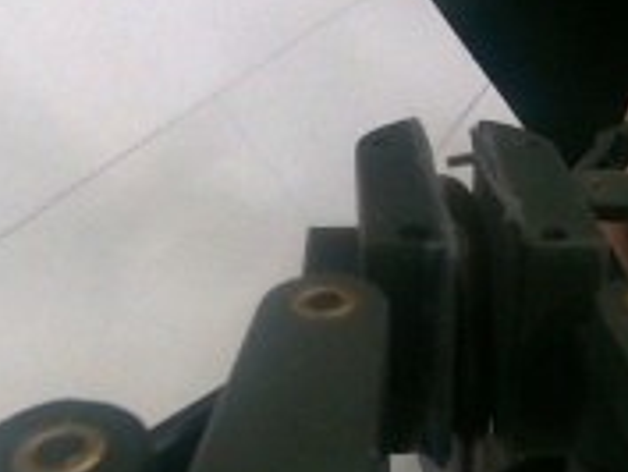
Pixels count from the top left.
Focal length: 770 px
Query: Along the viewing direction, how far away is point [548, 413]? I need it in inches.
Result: 3.4in
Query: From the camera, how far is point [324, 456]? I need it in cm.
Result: 6.0cm
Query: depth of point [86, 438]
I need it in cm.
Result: 6.5cm
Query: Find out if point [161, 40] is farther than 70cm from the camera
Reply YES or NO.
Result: NO
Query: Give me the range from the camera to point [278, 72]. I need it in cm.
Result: 36.3cm
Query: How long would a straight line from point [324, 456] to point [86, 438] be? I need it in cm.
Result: 2.0cm
